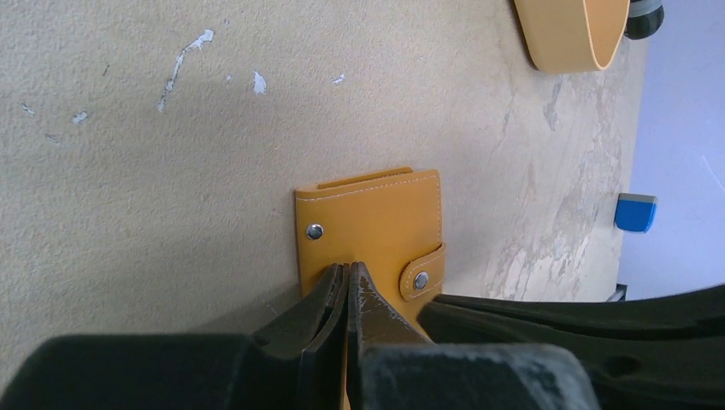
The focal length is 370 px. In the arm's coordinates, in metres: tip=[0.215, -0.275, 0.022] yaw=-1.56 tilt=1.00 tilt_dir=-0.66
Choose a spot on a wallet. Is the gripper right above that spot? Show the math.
Wallet: at (368, 215)
Going straight down, the gripper lands at: (326, 263)
Gap right in the picture ≈ 0.016 m
Gap up in the picture ≈ 0.021 m
Picture right, in the arm's axes = (cos(yaw), sin(yaw)) = (cos(-1.56), sin(-1.56)) = (0.011, -1.000)
Picture up, in the arm's axes = (-sin(yaw), cos(yaw)) = (1.000, 0.011)
Move = gap right × picture right + gap up × picture up = 0.016 × (0.011, -1.000) + 0.021 × (1.000, 0.011) = (0.021, -0.016) m
Goal = tip + move = (0.215, -0.275) + (0.021, -0.016) = (0.236, -0.291) m
Length of the move = √(0.021² + (-0.016)²) = 0.026 m
Lined up (within 0.02 m)? 0.026 ≥ 0.02, so no
